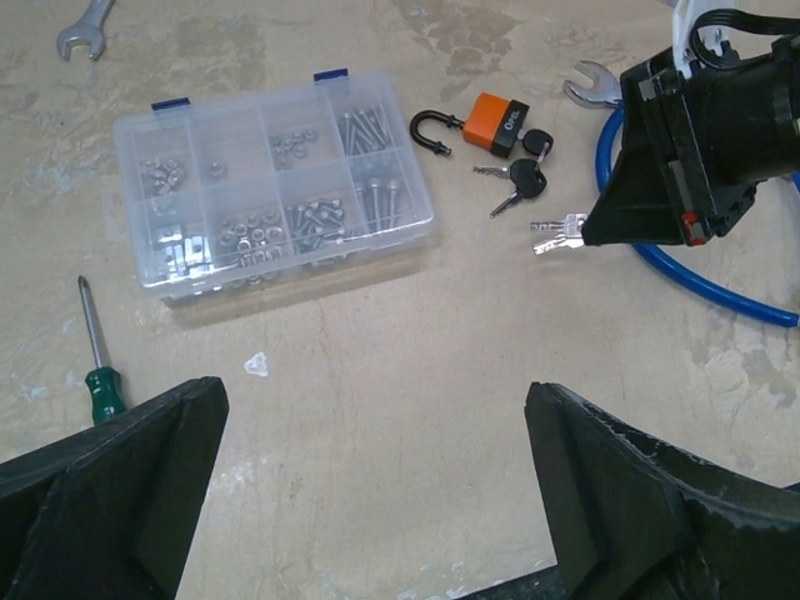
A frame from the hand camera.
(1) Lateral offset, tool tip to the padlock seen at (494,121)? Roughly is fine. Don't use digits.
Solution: eighty-one millimetres right
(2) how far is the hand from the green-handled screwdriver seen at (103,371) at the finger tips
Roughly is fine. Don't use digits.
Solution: two hundred seventy-one millimetres
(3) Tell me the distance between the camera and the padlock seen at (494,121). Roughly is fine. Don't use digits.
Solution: four hundred twenty-four millimetres
